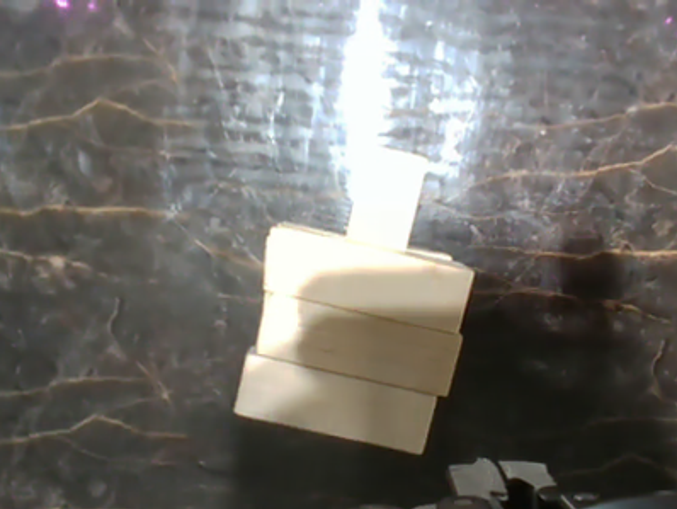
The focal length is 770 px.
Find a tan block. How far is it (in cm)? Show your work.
Location: (324, 337)
Edges: (263, 323), (455, 367)
Size in the image = √((455 - 263)² + (367 - 323)²) = 197 px
True size ≈ 7.5 cm
Distance from the camera = focal length × true size / size in the image = 770 × 7.5 / 197 = 29.3 cm
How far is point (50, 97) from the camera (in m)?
0.346
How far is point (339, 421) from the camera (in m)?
0.297
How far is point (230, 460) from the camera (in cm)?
37.5
